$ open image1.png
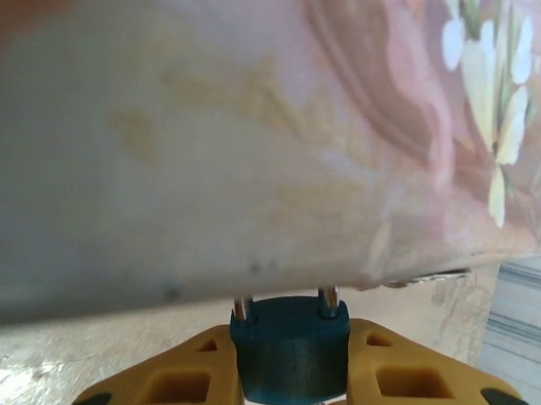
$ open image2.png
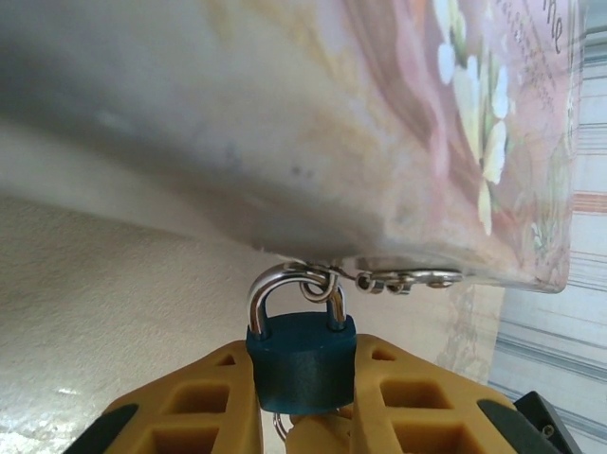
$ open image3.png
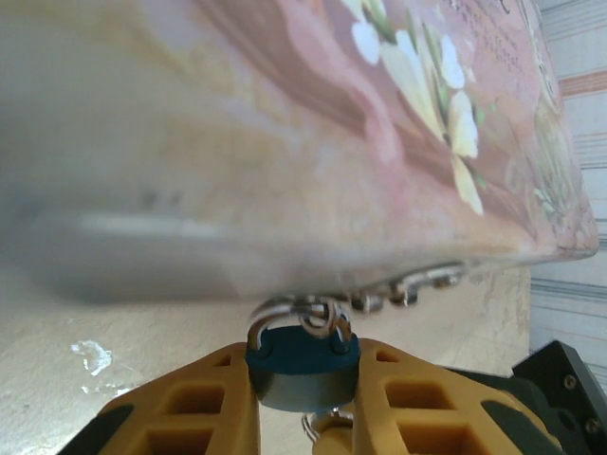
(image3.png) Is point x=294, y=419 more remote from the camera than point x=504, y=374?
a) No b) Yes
a
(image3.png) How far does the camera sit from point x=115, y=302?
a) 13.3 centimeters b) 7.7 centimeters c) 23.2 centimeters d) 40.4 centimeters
a
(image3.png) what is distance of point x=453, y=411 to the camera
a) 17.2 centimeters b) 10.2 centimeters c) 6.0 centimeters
c
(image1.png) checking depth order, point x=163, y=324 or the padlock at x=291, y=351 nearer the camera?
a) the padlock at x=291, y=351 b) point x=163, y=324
a
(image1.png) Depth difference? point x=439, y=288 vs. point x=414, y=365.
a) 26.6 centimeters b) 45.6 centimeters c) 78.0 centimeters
a
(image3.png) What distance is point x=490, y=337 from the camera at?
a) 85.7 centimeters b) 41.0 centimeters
b
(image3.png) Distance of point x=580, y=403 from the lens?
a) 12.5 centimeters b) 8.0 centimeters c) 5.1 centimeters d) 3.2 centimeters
a
